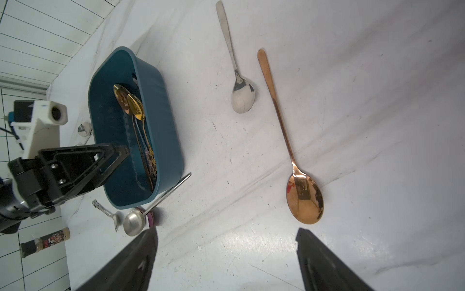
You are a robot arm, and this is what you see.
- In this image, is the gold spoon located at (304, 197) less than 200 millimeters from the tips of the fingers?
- Yes
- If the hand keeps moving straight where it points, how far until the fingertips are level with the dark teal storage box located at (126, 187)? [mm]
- 195 millimeters
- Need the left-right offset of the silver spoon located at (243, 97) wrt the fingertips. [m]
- Right by 0.022 meters
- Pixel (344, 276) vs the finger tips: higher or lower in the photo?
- Lower
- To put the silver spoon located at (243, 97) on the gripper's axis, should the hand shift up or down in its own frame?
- Up
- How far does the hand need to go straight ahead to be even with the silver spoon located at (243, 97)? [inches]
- 6.5 inches
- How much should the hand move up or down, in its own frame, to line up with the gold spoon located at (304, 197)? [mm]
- Down by 41 millimeters
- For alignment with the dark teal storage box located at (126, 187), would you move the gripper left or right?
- Left
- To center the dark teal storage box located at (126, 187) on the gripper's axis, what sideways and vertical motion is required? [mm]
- Left by 202 millimeters; down by 129 millimeters
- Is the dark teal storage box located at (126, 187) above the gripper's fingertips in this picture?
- Yes
